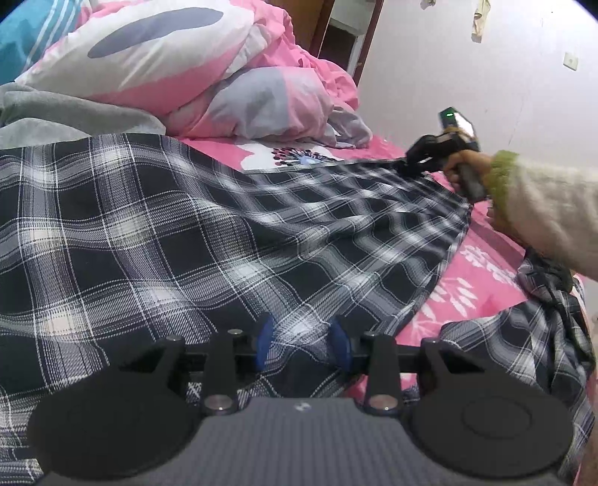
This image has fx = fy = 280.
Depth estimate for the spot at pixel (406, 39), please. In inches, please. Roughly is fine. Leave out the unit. 55
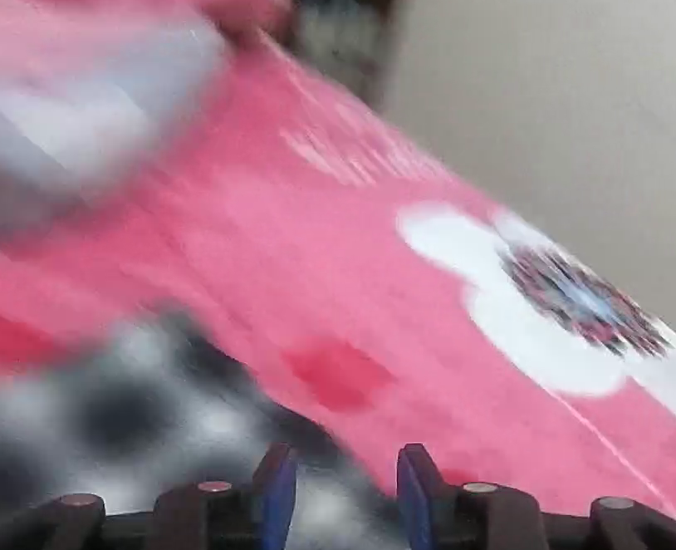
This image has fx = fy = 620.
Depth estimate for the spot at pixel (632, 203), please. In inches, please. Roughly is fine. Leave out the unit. 44
